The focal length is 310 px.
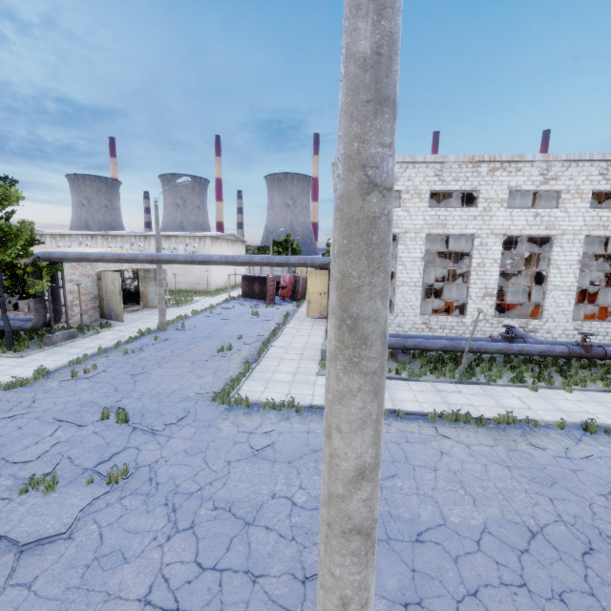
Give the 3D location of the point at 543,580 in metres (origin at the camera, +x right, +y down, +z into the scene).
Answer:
(4.04, 4.68, 5.19)

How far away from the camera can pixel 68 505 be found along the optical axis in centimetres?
648

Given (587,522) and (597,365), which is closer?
(587,522)

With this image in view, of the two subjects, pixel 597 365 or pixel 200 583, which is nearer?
pixel 200 583

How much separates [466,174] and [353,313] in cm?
2028

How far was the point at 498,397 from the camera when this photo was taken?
12102 millimetres

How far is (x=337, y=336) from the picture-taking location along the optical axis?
1810mm

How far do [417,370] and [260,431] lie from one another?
8.77 meters

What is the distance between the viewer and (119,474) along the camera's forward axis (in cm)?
711

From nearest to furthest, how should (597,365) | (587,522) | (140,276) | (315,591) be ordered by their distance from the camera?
1. (315,591)
2. (587,522)
3. (597,365)
4. (140,276)

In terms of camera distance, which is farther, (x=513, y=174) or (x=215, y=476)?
(x=513, y=174)

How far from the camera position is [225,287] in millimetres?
48719

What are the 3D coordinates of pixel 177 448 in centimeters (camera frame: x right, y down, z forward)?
(-359, 399, 855)

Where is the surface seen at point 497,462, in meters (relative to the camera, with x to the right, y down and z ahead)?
(5.17, 4.22, 8.21)

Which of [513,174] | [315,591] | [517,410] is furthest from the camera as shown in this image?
[513,174]

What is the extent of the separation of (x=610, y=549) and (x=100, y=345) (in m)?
20.0

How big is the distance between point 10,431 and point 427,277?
57.6 meters

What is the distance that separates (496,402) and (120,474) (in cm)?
1254

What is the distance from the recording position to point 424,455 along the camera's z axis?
8430 millimetres

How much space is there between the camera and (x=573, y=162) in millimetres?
17375

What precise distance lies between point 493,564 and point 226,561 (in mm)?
4741

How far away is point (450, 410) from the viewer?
11.0 metres

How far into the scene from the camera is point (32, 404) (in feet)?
35.6
